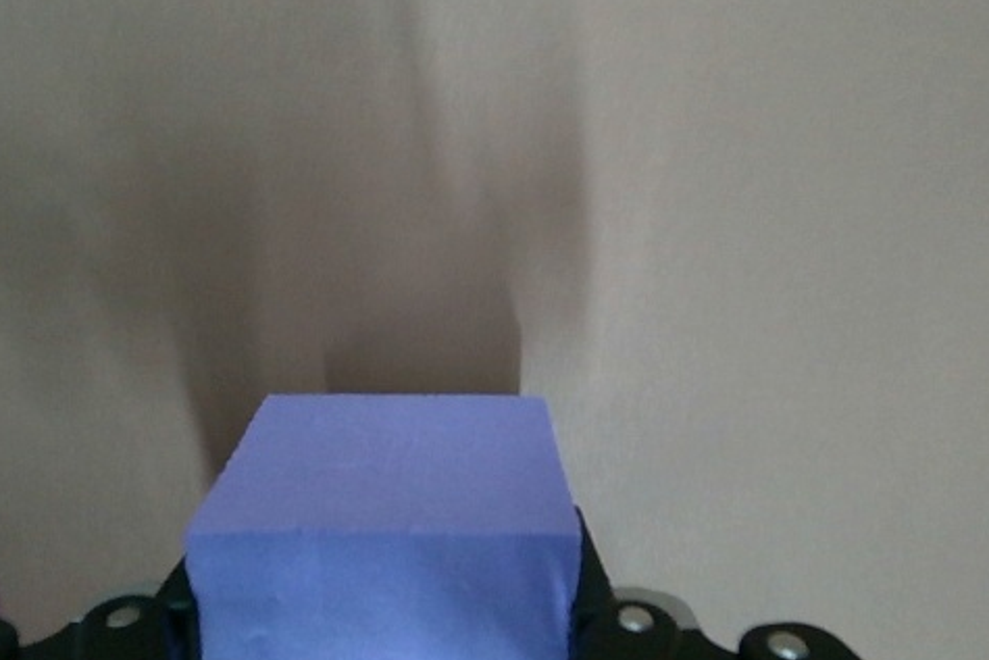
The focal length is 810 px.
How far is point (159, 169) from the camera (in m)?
0.166
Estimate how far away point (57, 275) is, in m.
0.170
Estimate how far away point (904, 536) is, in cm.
20.4
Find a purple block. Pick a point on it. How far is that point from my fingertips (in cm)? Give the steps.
Where the fingertips would meet: at (399, 572), depth ≈ 16.4 cm
Purple block: at (382, 544), depth ≈ 11.0 cm
Forward = object depth − fingertip depth = 11.0 − 16.4 = -5.4 cm
Right of the fingertips ≈ 0.1 cm
Down from the fingertips ≈ -2.4 cm
Total distance = √(forward² + right² + down²) = √((-5.4)² + 0.1² + (-2.4)²) = 5.9 cm
